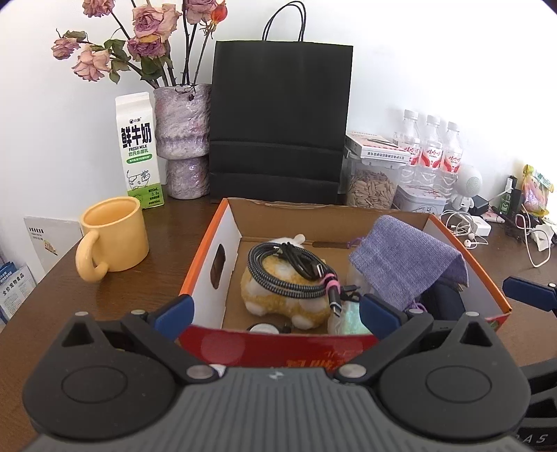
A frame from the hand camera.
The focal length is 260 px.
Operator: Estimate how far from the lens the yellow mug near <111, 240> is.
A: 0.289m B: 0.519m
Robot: A
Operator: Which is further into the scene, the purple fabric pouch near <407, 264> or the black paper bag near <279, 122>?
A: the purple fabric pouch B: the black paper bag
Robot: B
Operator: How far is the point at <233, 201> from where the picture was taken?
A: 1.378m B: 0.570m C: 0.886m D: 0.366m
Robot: D
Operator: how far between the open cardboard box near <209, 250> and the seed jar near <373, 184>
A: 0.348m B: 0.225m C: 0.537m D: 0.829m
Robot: A
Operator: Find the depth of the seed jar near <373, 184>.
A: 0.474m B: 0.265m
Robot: A
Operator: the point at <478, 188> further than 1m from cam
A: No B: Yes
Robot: A
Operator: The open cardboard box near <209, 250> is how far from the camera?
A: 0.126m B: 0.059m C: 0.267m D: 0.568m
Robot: C
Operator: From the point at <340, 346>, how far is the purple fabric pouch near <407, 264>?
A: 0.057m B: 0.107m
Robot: B
